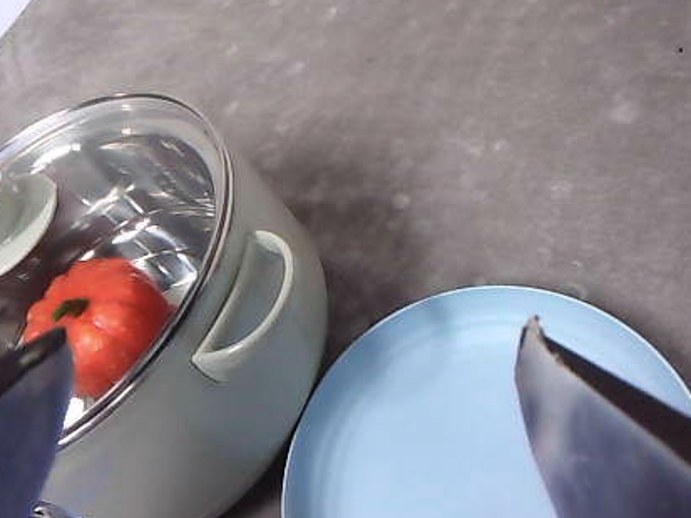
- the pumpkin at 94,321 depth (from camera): 407 mm
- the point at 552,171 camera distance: 466 mm
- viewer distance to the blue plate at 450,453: 397 mm
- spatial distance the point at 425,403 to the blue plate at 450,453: 30 mm
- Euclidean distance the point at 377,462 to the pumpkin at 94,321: 169 mm
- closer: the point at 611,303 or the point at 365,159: The point at 611,303
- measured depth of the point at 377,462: 409 mm
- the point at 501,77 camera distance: 527 mm
